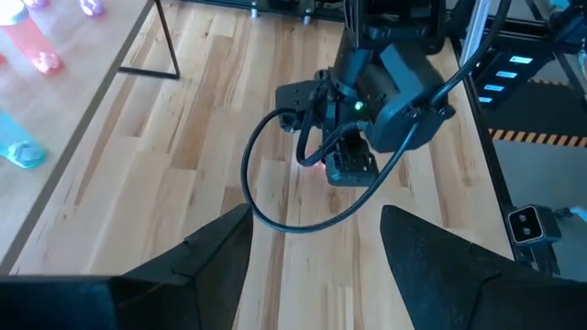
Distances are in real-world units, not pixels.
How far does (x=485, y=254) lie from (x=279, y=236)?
0.331 meters

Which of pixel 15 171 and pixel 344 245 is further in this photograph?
pixel 344 245

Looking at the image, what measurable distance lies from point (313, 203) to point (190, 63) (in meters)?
0.326

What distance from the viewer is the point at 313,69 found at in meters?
0.540

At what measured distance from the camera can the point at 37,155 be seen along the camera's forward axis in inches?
9.44

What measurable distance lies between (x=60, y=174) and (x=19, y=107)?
0.081 m

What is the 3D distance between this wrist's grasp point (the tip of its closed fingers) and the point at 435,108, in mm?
169

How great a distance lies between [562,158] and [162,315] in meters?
2.174

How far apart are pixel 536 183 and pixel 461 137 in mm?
1416

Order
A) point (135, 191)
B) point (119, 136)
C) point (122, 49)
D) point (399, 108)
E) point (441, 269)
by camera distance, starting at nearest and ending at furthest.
point (441, 269)
point (399, 108)
point (122, 49)
point (135, 191)
point (119, 136)

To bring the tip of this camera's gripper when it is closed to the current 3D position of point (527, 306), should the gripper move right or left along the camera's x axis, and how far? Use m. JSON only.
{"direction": "right", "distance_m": 0.029}

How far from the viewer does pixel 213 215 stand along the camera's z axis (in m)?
0.390

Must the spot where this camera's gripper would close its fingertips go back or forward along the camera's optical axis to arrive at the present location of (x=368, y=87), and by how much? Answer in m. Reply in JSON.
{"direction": "forward", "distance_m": 0.143}

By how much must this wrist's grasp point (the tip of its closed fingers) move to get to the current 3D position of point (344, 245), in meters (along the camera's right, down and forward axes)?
(0.054, 0.083, 0.280)

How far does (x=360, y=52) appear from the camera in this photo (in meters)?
0.248

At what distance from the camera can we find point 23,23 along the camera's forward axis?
249 mm

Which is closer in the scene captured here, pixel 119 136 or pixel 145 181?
pixel 145 181

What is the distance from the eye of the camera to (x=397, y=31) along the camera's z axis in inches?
9.01

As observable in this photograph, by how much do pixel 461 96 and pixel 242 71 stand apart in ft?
1.319

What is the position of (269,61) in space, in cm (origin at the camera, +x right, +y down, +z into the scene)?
(-4.8, -19.1, 53.8)

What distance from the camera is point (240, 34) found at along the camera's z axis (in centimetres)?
56.5

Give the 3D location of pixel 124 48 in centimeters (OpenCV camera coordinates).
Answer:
(-18.6, -13.0, 32.0)

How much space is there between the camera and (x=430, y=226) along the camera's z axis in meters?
0.086

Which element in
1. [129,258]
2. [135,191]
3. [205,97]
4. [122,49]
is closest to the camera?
[122,49]

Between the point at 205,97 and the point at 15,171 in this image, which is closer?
the point at 15,171

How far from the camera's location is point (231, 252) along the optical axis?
0.258ft

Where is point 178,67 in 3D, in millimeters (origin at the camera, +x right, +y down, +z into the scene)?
(-195, -166, 492)
